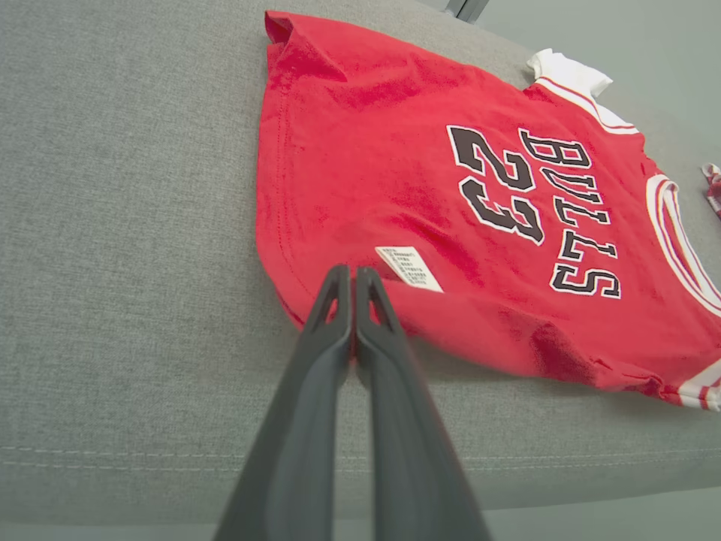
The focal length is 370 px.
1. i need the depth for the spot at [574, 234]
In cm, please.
29.6 cm
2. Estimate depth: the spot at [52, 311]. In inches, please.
6.3 in
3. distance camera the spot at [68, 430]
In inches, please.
6.1 in
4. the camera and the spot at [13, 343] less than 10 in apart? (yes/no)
yes
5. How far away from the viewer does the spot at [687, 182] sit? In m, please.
0.436 m
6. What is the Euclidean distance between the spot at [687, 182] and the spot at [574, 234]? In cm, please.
26.9 cm
